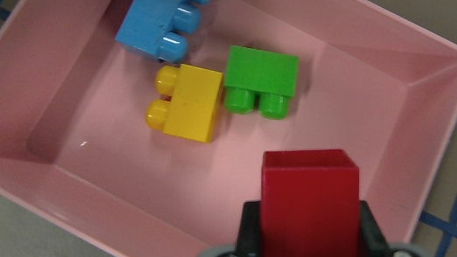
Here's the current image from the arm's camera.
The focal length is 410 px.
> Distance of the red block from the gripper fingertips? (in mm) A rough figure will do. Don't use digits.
Thirty-two millimetres.
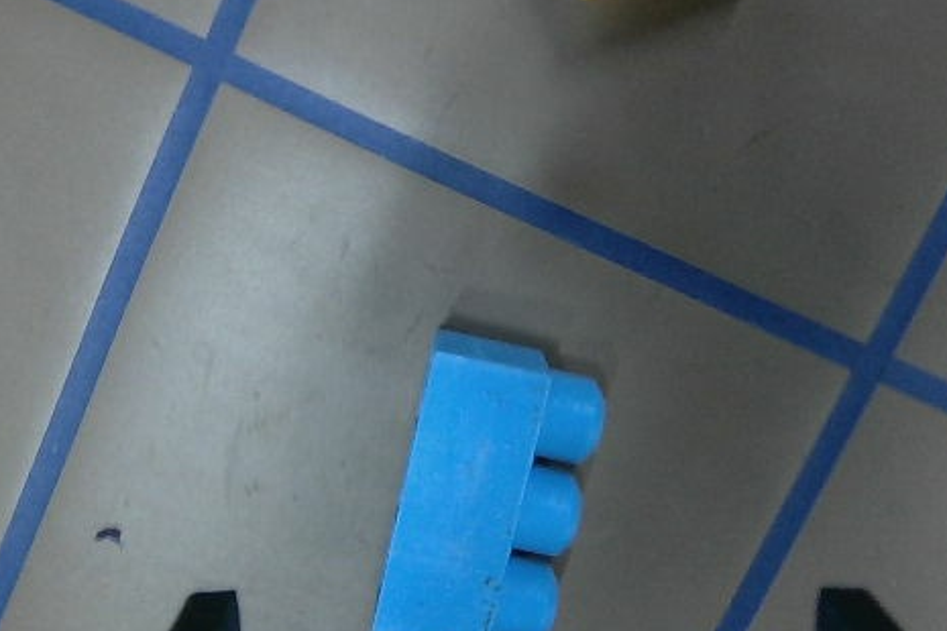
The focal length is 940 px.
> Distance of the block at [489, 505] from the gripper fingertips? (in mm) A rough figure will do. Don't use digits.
One hundred thirty-five millimetres.
